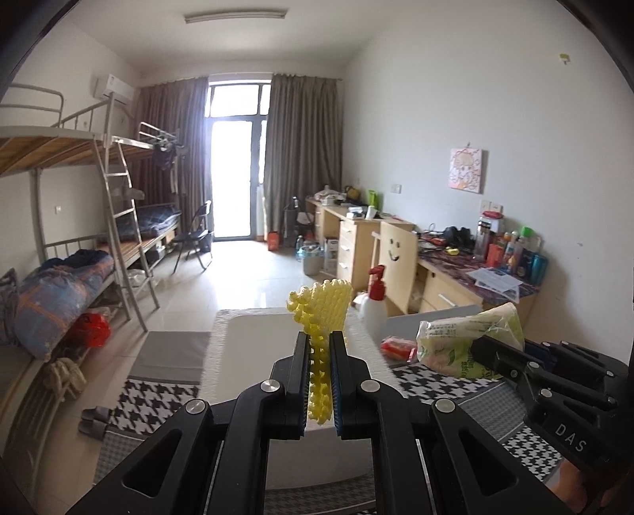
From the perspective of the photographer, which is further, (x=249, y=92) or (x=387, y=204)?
(x=249, y=92)

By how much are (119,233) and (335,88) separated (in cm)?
374.1

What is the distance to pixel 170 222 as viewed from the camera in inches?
110.08

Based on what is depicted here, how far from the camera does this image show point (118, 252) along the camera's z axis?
1.241m

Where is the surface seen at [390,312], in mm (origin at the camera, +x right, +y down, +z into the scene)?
(466, 240, 1540)

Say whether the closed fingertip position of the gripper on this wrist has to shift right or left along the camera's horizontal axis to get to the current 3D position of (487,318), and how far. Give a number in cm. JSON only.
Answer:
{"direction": "right", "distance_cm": 11.6}

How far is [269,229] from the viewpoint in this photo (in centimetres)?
360.2

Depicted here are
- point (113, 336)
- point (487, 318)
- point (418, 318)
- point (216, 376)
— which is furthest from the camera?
point (113, 336)

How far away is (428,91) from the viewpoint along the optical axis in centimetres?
144.9

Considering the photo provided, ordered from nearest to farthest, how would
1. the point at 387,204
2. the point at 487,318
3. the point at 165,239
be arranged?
1. the point at 487,318
2. the point at 387,204
3. the point at 165,239

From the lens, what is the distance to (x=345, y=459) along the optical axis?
7.41 inches

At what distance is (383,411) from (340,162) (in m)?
3.949

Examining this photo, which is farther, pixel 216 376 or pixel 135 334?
pixel 135 334

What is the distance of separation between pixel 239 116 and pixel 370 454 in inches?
159.99

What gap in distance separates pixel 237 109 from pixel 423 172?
117.57 inches

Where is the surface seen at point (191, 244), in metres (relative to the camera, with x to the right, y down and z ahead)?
(-1.791, -0.443, 3.079)

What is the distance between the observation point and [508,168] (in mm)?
976

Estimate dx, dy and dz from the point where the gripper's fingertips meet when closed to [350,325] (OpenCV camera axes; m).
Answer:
(0.038, 0.023, 0.150)

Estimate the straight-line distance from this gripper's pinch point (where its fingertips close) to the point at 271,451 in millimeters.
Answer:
113

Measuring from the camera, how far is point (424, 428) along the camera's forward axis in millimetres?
62

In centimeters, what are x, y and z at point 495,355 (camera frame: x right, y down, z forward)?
(11.0, 4.9, 11.6)

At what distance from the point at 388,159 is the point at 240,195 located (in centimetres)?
231.9

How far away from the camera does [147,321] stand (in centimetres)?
164.0

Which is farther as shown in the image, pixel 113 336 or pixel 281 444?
pixel 113 336

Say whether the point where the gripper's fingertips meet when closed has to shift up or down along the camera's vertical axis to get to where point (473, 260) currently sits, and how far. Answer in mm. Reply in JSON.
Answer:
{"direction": "up", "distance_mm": 115}

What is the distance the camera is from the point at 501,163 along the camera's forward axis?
3.339ft

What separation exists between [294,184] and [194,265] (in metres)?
1.880
